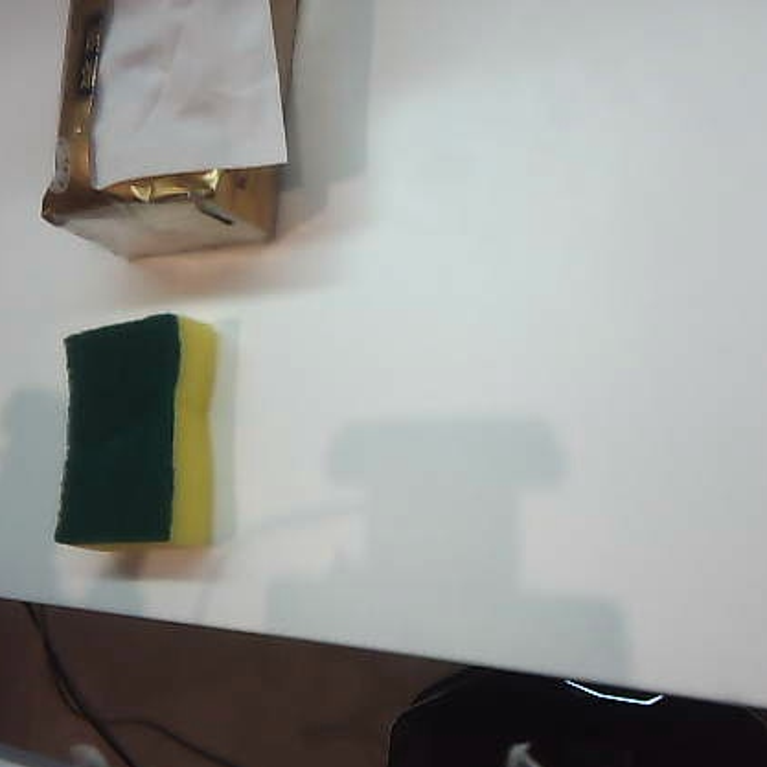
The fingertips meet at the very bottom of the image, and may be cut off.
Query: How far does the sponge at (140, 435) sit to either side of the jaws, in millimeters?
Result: For the sponge at (140, 435): 107 mm to the left.
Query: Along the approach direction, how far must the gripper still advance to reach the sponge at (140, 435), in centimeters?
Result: 25.3 cm or so.
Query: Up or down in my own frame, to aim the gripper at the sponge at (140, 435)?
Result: For pointing at the sponge at (140, 435), the required vertical shift in the end effector's frame is down.
